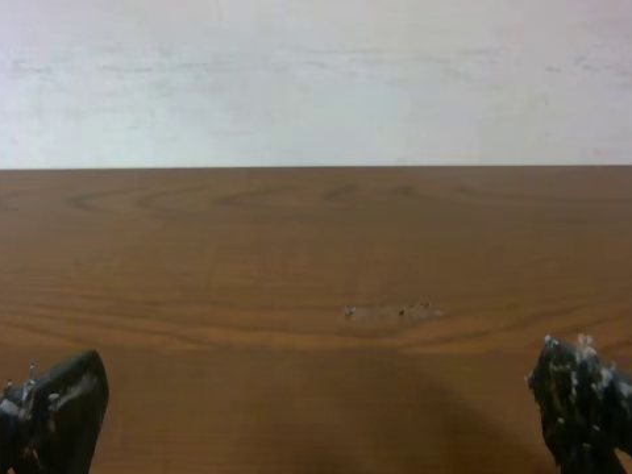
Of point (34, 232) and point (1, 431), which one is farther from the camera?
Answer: Point (34, 232) is further away.
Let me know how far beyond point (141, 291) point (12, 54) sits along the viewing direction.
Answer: By about 168 millimetres.
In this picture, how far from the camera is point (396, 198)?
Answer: Depth: 521 millimetres.
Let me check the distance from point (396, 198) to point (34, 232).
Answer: Around 421 millimetres, point to point.
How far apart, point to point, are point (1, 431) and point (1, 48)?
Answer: ~664 millimetres
